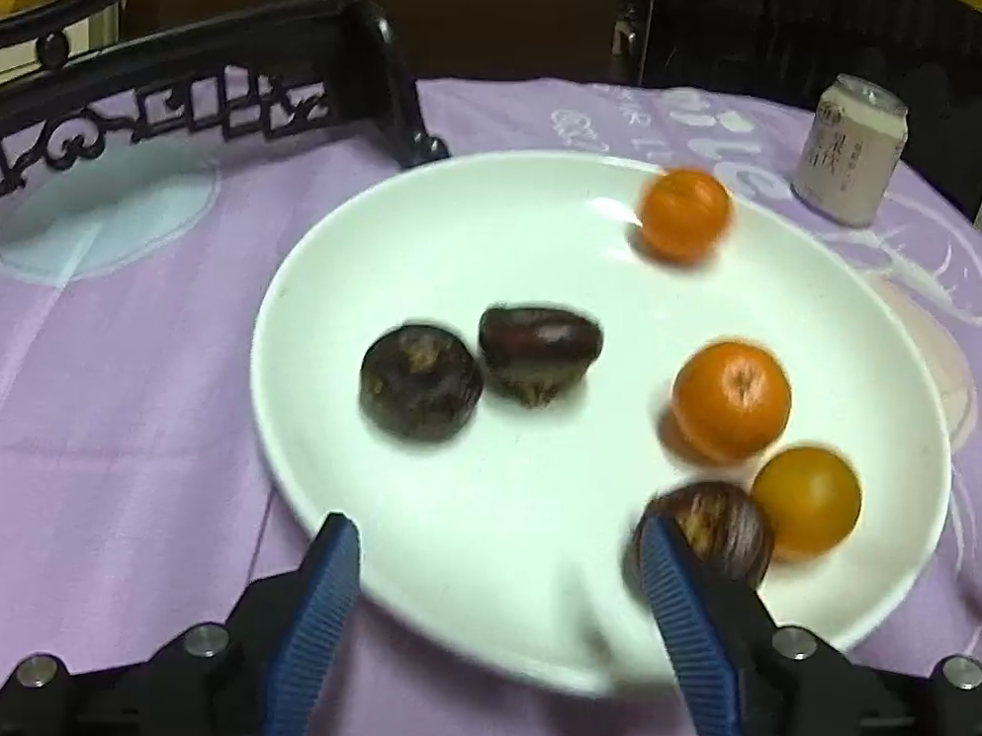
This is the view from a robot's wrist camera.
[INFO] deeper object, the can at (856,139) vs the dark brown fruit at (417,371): the can
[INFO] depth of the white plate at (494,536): 177 mm
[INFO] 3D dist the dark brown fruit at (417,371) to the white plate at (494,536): 56 mm
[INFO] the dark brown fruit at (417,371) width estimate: 39 mm
